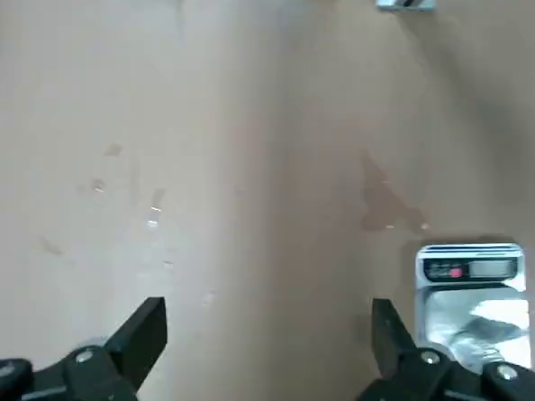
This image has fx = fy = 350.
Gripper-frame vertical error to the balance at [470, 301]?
Down 5.3 inches.
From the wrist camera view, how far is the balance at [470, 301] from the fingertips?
Roughly 15.9 inches.
